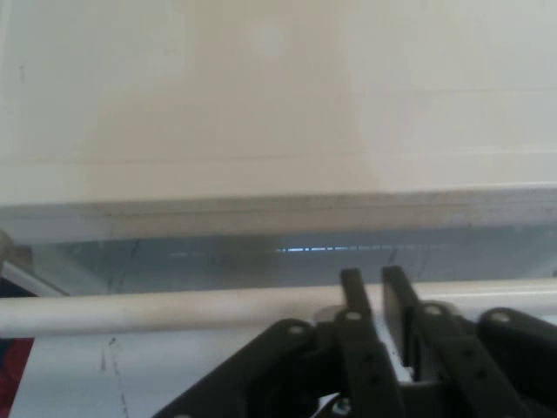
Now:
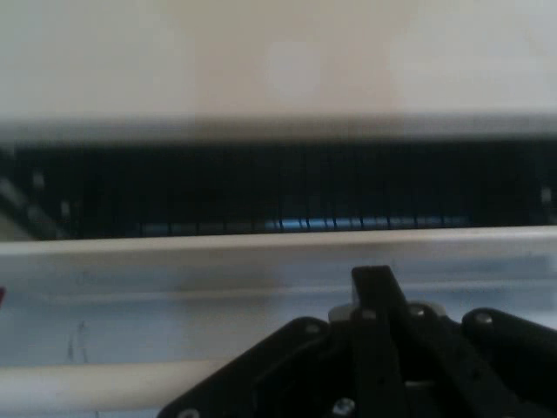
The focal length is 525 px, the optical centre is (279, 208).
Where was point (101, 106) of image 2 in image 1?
[150, 193]
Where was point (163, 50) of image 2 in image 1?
[195, 147]
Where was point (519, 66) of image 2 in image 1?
[463, 155]
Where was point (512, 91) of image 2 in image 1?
[457, 175]
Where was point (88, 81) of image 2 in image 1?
[140, 173]
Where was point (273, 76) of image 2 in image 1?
[277, 166]
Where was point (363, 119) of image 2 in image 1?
[345, 198]
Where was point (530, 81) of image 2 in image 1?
[471, 167]
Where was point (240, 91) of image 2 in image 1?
[253, 178]
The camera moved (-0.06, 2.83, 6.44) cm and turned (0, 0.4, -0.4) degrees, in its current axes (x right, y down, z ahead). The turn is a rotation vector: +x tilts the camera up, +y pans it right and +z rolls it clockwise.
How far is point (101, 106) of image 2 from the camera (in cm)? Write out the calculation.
Match in image 1: (150, 193)
Lens distortion: small
Corrected for the turn = (150, 193) rotated by (0, -0.4, 0.4) degrees = (146, 192)
Parallax in y = 192 - 106 = 86 px
Pixels from centre = 192 - 208 = -16 px
Depth = (focal length * move down - pixels from centre * move ahead) / parallax = (525 * 2.83 - (-16) * 6.44) / 86 = (1485.75 - (-103.04)) / 86 = 1588.79 / 86 = 18.5 cm
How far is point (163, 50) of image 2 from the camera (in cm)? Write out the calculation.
Match in image 1: (195, 147)
Lens distortion: small
Corrected for the turn = (195, 147) rotated by (0, -0.4, 0.4) degrees = (192, 146)
Parallax in y = 146 - 50 = 96 px
Pixels from centre = 146 - 208 = -62 px
Depth = (focal length * move down - pixels from centre * move ahead) / parallax = (525 * 2.83 - (-62) * 6.44) / 96 = (1485.75 - (-399.28)) / 96 = 1885.03 / 96 = 19.6 cm
